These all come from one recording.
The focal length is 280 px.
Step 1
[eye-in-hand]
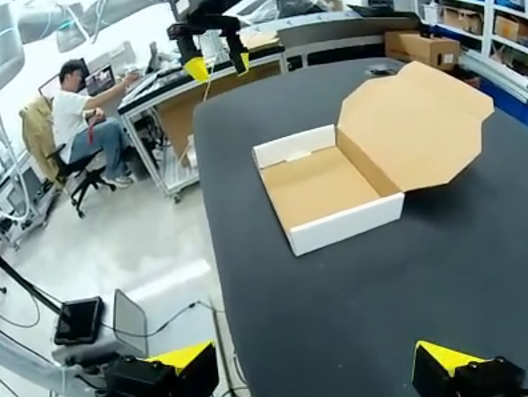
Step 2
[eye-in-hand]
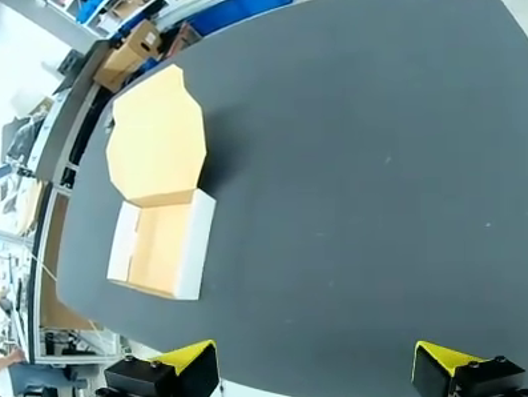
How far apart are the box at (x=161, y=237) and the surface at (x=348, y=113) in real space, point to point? ~34.1 cm
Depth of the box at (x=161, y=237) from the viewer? ~44.0 cm
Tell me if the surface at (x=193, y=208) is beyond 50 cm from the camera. nope
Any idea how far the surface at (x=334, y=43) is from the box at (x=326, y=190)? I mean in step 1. ~211.4 cm
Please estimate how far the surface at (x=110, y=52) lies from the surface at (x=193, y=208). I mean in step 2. ~238.8 cm
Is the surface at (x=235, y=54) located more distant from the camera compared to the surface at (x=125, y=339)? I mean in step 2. nope
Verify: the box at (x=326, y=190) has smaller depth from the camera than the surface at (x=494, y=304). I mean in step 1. nope
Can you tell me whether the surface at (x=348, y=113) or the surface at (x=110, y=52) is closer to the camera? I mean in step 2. the surface at (x=348, y=113)
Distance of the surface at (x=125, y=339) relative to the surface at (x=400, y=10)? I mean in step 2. ~203.7 cm
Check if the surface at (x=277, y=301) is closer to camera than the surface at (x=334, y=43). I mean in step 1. yep
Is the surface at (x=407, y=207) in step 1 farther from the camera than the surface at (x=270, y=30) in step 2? nope
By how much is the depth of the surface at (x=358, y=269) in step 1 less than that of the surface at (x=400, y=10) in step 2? 8.9 cm
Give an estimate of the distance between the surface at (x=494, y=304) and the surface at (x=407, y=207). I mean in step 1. ~17.1 cm
